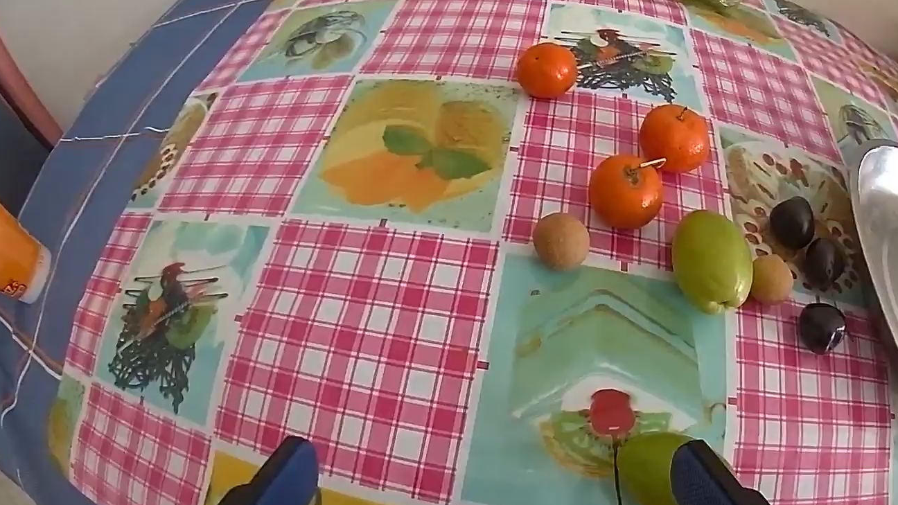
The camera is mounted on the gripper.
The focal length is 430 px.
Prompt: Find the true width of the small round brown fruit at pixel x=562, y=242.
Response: 2.5 centimeters wide.

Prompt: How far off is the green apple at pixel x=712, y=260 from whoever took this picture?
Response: The green apple at pixel x=712, y=260 sits about 16.6 centimeters away.

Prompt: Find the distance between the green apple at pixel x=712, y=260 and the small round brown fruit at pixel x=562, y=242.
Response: They're about 6.8 centimeters apart.

